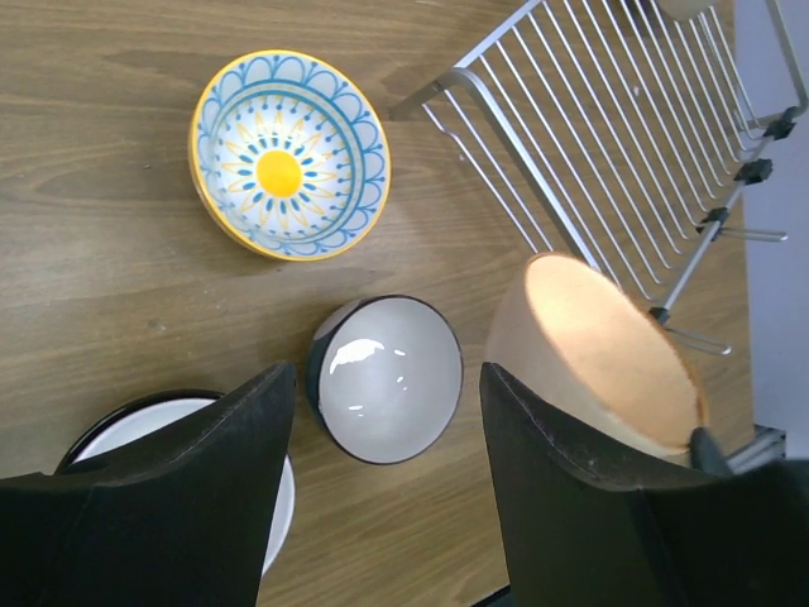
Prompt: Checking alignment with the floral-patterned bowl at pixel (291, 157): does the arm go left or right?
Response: Left

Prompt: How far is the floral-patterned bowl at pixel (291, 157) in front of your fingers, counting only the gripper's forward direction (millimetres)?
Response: 211 mm

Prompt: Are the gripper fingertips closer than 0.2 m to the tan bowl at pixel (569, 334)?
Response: Yes

